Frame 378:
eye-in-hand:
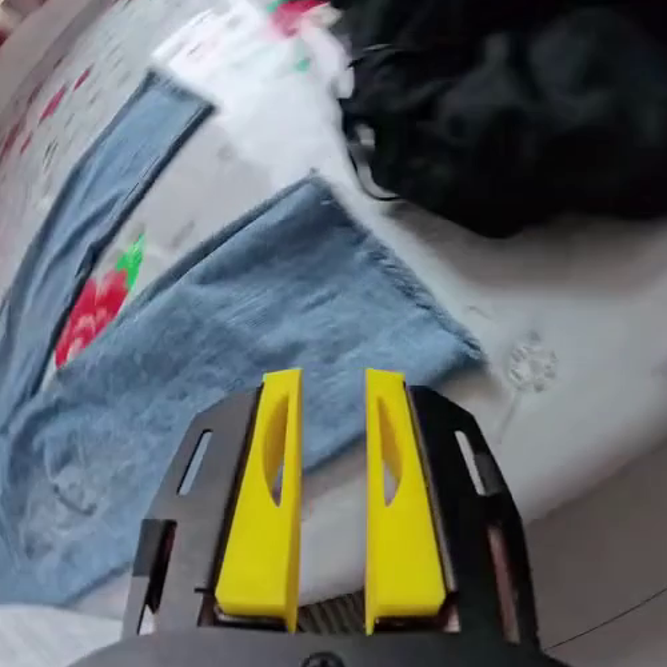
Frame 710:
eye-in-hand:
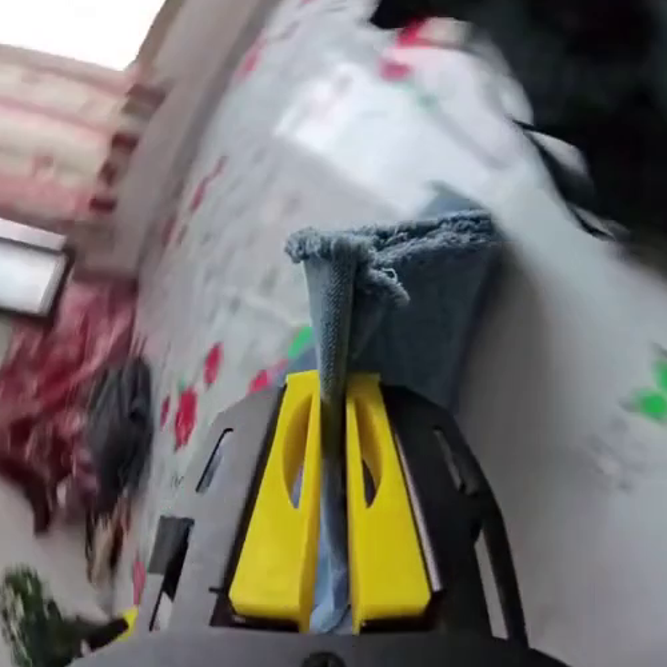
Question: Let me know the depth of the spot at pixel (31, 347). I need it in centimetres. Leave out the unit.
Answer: 148.6

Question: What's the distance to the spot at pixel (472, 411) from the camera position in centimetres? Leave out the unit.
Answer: 23.6

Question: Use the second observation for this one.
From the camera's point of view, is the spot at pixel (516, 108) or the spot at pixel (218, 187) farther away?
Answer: spot at pixel (218, 187)

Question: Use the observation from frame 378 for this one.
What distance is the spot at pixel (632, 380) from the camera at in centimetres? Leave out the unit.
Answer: 21.0

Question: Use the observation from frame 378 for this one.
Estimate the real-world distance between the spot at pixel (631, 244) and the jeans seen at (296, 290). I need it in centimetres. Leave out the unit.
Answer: 27.5

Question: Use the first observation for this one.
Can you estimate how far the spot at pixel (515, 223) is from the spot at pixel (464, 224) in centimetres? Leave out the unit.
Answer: 3.8

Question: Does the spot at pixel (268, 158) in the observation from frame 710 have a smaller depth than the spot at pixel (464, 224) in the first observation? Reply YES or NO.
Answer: NO

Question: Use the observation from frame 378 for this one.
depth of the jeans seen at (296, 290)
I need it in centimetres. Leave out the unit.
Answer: 32.8

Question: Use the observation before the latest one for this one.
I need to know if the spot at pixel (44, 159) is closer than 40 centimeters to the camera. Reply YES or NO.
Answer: NO

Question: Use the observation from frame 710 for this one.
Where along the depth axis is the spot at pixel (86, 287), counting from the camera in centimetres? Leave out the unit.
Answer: 181.5

